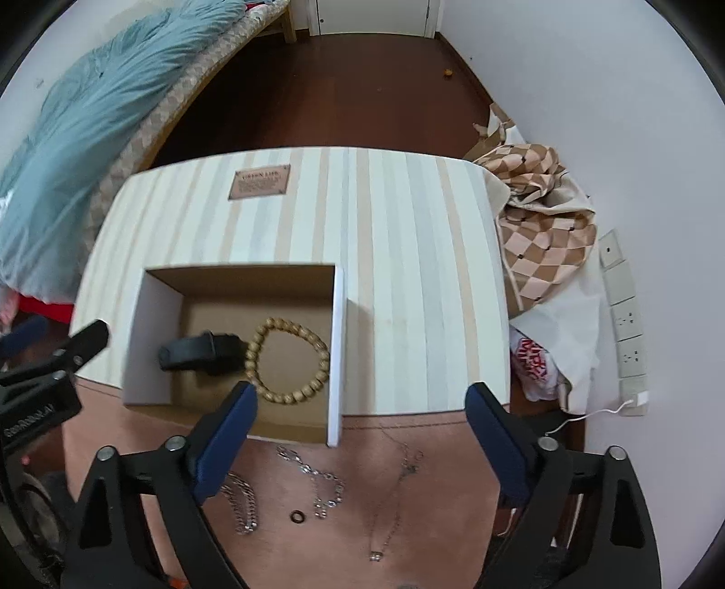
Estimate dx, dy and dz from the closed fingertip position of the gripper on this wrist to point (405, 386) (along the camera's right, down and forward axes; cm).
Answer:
(3.7, 3.1, 10.3)

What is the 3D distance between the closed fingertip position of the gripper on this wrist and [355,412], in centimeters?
10.9

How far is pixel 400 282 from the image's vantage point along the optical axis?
0.259 metres

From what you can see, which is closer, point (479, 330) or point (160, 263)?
point (479, 330)

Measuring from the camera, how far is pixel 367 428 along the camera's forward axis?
222 millimetres

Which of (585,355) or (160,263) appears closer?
(160,263)

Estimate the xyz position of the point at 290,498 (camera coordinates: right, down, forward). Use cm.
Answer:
(-6.2, 17.0, 20.1)

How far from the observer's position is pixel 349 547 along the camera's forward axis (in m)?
0.186

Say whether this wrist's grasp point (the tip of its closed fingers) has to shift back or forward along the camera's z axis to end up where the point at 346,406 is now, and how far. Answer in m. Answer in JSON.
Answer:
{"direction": "forward", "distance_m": 0.098}

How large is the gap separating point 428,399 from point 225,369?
0.182 m

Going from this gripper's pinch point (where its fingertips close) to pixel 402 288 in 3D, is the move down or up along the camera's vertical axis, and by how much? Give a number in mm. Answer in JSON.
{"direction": "up", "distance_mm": 54}

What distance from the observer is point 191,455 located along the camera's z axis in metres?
0.062

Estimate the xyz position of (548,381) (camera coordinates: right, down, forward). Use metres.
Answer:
(0.406, 0.159, 0.489)

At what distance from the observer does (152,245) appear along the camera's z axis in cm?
27.4

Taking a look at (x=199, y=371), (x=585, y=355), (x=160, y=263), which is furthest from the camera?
(x=585, y=355)

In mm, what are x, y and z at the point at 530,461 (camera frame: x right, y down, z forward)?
(49, 44, 61)

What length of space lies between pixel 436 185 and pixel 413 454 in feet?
0.925

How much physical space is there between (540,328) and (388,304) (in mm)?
467

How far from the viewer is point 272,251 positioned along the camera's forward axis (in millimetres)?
268

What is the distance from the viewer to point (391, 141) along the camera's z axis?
0.902 meters

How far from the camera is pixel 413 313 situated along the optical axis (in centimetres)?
25.0

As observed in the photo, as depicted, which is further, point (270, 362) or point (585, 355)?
point (585, 355)

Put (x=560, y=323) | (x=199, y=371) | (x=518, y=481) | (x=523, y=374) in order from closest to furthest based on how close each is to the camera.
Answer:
(x=518, y=481) < (x=199, y=371) < (x=560, y=323) < (x=523, y=374)

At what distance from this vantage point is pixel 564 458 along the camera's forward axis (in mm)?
56

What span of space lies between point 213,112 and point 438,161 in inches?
52.92

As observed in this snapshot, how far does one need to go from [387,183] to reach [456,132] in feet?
3.080

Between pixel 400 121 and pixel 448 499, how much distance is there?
119.0 centimetres
